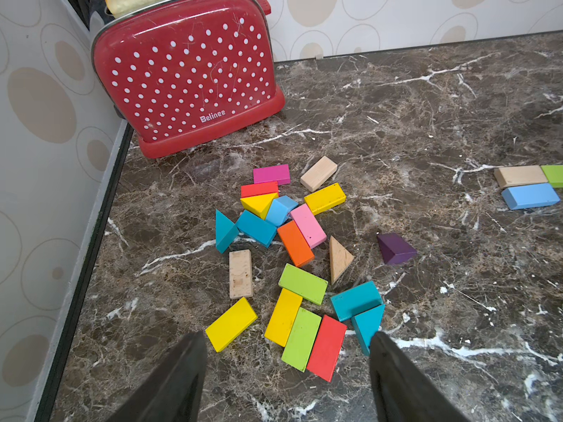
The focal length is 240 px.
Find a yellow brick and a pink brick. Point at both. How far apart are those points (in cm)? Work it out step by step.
Yellow brick: pixel (239, 317), depth ≈ 30.0 cm
Pink brick: pixel (302, 216), depth ≈ 35.4 cm
Gap across the image ≈ 14.6 cm
Depth gap = 35.4 - 30.0 = 5.4 cm
Total distance = sqrt(gap across the image^2 + depth gap^2) = sqrt(14.6^2 + 5.4^2) = 15.6 cm
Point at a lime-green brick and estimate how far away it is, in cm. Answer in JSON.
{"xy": [307, 321], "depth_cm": 29.1}
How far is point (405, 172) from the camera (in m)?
0.392
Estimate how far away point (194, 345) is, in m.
0.086
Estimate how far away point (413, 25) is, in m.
0.535
